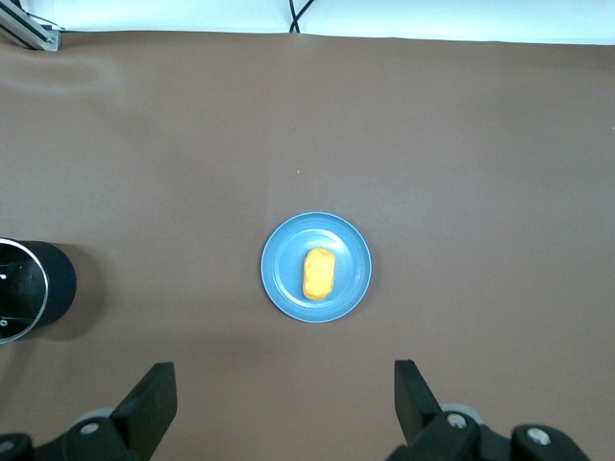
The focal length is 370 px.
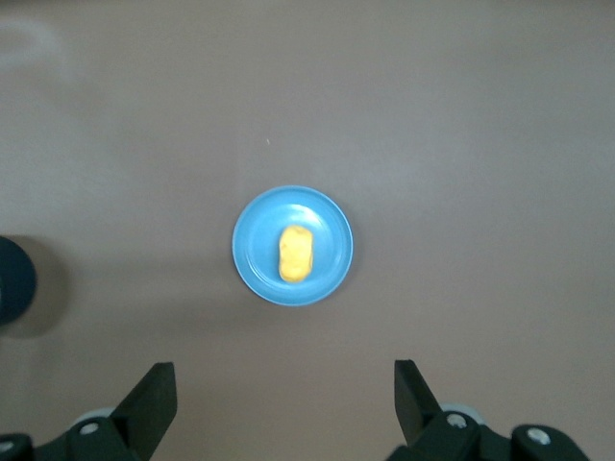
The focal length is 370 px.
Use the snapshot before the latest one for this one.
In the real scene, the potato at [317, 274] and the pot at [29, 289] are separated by 53.3 cm, point to point.
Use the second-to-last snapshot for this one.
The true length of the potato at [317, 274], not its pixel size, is 9.1 cm.
